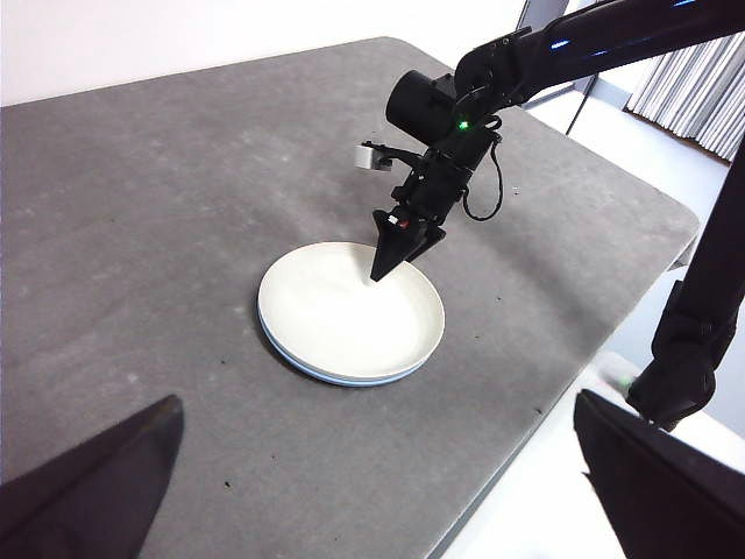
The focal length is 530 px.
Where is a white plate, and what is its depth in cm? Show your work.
Pixel: (339, 315)
Edges: (263, 277), (434, 352)
Apparent span = √((434 - 263)² + (352 - 277)²) = 187 px
Physical span ≈ 20.1 cm
Depth = focal length · physical span / apparent span = 530 · 20.1 / 187 = 57.0 cm
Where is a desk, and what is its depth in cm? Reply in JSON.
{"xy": [139, 210], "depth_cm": 64.3}
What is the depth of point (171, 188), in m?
0.684
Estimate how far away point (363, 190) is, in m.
0.777
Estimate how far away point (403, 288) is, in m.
0.630
